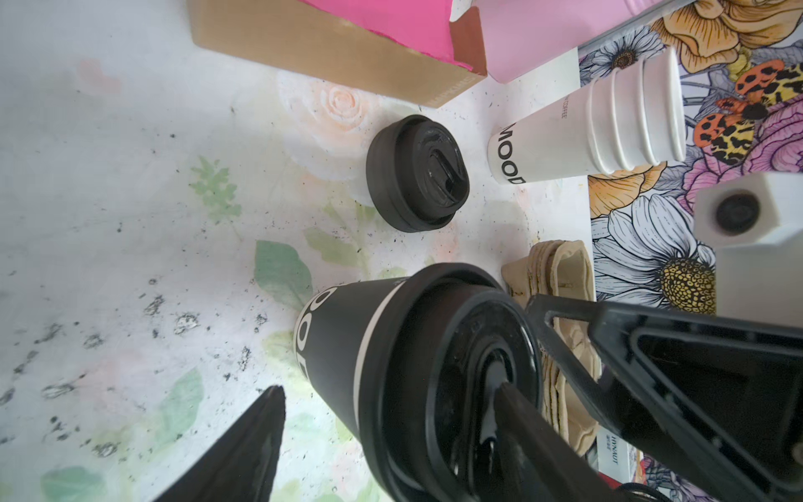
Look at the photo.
Fingers up or down in cam image for the black lid @ (438, 344):
Up.
the black lid @ (438, 344) side relative to gripper (left/right):
Right.
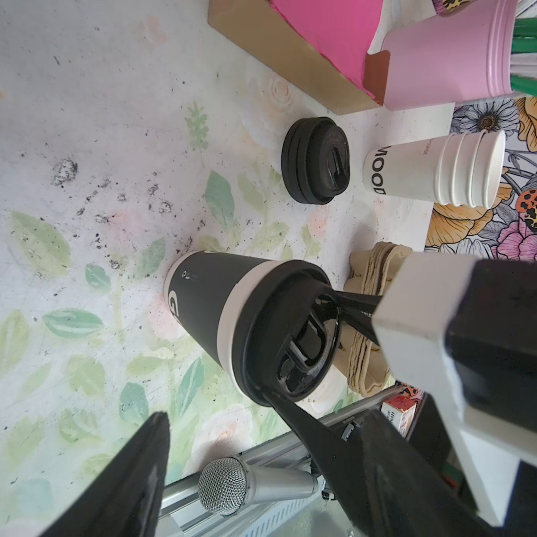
Fingers up or down in cam image for the brown cardboard square @ (280, 56):
Up.
the round black lid @ (291, 334) side relative to gripper (left/right):
Right.
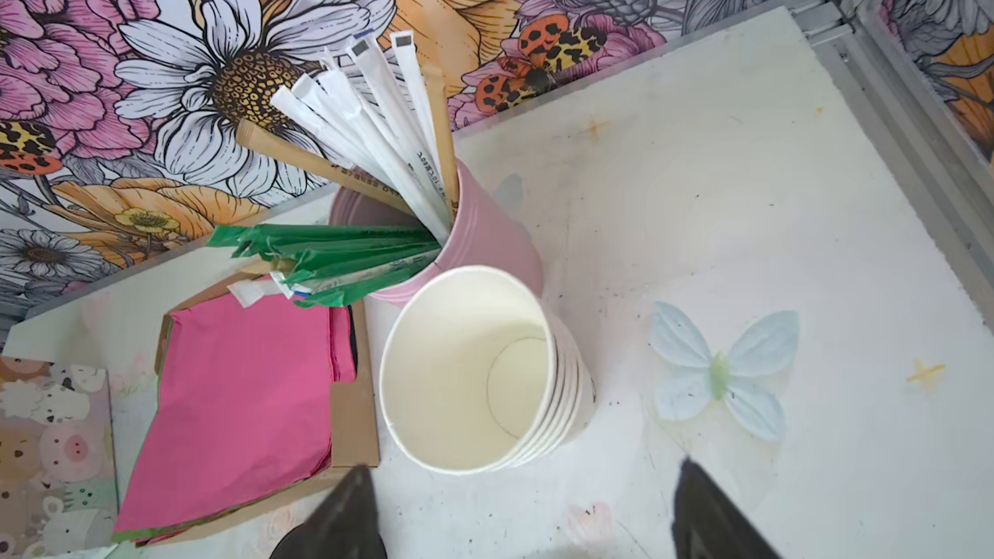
the white paper cup @ (452, 363) side relative to gripper (left/right):
Left.
